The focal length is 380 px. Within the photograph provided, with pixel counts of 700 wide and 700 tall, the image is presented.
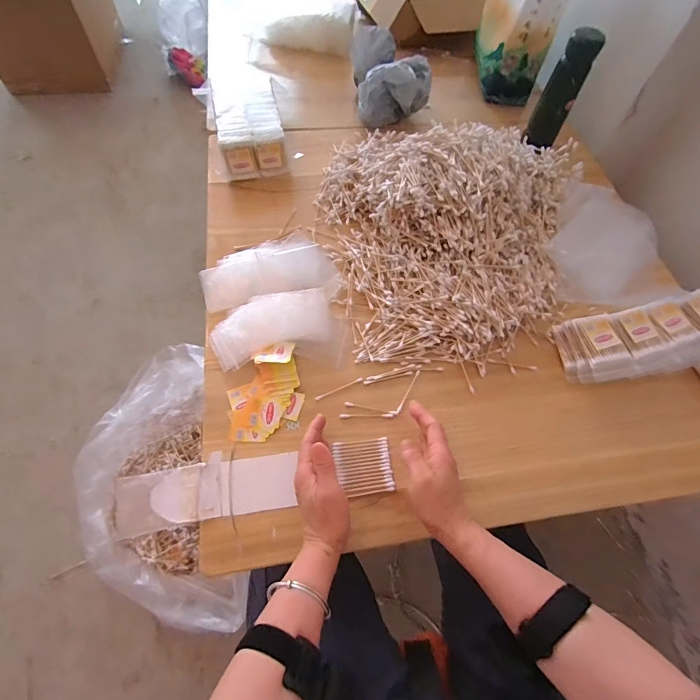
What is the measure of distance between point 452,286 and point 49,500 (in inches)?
44.01

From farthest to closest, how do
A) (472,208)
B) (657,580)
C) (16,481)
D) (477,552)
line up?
(16,481), (657,580), (472,208), (477,552)

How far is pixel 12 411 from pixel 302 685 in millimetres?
1182

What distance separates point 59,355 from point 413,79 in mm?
1185

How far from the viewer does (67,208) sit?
141.3cm

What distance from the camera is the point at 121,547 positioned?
797mm

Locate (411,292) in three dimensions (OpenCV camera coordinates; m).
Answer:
(0.091, -0.085, 0.574)

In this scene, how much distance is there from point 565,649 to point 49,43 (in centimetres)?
240.6

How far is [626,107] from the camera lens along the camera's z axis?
688mm

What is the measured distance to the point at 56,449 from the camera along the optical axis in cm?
101.8

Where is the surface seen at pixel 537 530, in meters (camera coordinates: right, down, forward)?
(0.490, 0.470, 0.993)

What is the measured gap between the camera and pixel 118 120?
5.551 feet

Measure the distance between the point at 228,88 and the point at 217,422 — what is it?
72.1 centimetres

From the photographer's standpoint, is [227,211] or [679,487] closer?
[679,487]

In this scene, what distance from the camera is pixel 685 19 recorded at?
576mm

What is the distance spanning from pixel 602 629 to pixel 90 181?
189.5cm

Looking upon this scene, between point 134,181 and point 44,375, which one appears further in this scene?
point 134,181

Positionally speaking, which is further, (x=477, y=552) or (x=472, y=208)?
(x=472, y=208)

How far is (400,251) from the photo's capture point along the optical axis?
0.61 metres

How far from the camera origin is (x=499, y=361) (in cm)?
53.9

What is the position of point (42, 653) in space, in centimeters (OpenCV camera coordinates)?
(-69.3, 68.4, 86.0)

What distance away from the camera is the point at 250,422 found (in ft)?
1.62

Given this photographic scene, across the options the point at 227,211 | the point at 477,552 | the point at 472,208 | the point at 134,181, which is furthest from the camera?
the point at 134,181
